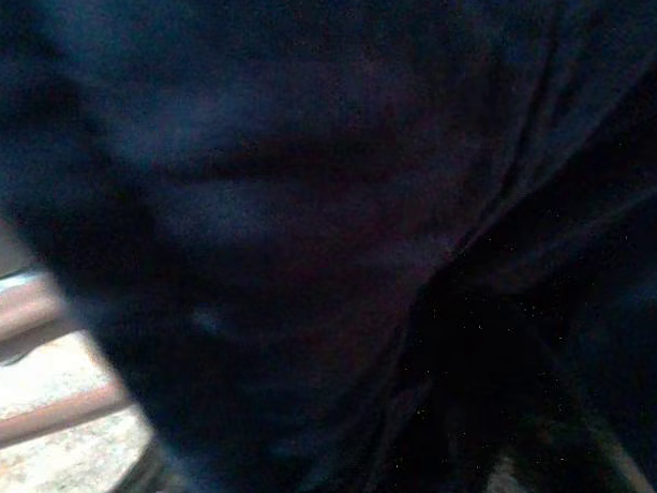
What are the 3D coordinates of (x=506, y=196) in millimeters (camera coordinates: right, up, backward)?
(26, 7, -63)

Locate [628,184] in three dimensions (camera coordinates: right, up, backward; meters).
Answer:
(0.049, 0.010, -0.069)

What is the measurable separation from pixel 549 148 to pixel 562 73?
0.010 m

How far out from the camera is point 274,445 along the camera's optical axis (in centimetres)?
6.0

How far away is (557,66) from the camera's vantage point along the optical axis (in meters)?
0.056

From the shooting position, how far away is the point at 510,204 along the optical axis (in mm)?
65

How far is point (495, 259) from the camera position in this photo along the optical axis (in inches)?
3.04

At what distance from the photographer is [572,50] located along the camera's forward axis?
55mm

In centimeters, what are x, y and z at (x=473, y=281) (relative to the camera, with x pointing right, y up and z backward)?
(2.7, -0.6, -7.9)

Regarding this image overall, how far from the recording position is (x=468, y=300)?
0.077 metres

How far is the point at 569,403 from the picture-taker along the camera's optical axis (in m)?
0.058

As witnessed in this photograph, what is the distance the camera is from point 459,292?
0.258 ft

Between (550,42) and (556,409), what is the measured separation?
4.8 centimetres

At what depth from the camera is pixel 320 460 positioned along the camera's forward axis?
2.44 inches

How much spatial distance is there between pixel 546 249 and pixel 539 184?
0.062ft
